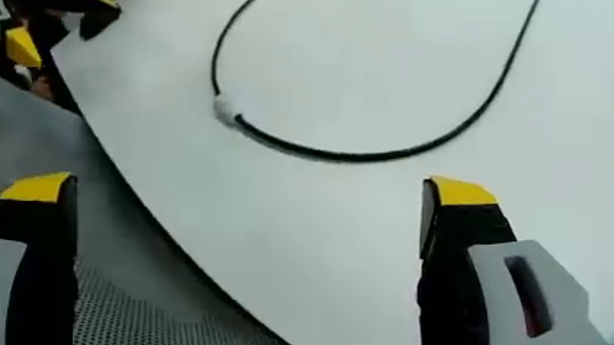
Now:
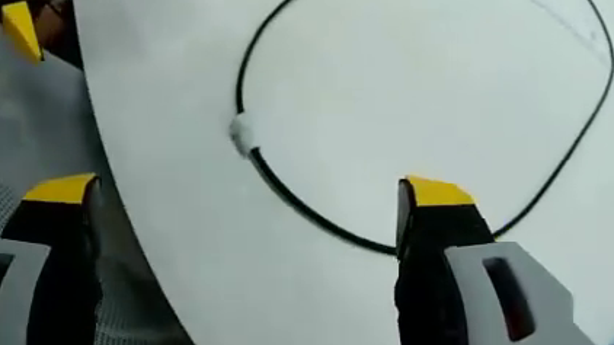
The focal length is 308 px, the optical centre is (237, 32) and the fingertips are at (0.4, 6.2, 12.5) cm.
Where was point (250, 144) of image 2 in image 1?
[232, 113]
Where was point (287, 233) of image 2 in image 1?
[286, 176]
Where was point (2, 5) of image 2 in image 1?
[5, 31]
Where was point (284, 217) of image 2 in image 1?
[279, 161]
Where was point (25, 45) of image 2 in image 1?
[28, 57]
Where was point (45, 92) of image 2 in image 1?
[52, 134]
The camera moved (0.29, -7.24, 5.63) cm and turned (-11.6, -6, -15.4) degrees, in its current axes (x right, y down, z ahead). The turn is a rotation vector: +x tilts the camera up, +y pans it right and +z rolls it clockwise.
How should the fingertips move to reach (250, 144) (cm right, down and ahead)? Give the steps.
Match in image 1: (232, 113)
Lens distortion: small
With the camera's turn undone = (232, 113) rotated by (11.6, 6, 15.4) degrees = (251, 50)
Parallax in y = 50 - 144 = -94 px
Pixels from centre = 50 - 32 = 18 px
Depth = (focal length · move down - pixels from centre · move ahead) / parallax = (308 · (-7.24) - 18 · 5.63) / (-94) = (-2229.92 - 101.34) / (-94) = -2331.26 / (-94) = 24.8 cm
Right of the camera ≈ 1.1 cm
Down from the camera ≈ 9.4 cm
From the fingertips = (right, down, depth) - fingertips = (1.1, 9.4, 24.8) - (0.4, 6.2, 12.5) = (0.7, 3.2, 12.3) cm
Is that point where the fingertips would close? no
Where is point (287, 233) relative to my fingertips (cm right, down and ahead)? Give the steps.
Match in image 1: (286, 176)
Lens distortion: too large to triangulate
Estimated depth ≈ 19.2 cm
Right of the camera ≈ 3.7 cm
Down from the camera ≈ 15.0 cm
From the fingertips = (right, down, depth) - fingertips = (3.7, 15.0, 19.2) - (0.4, 6.2, 12.5) = (3.3, 8.8, 6.7) cm
Is that point where the fingertips would close? no
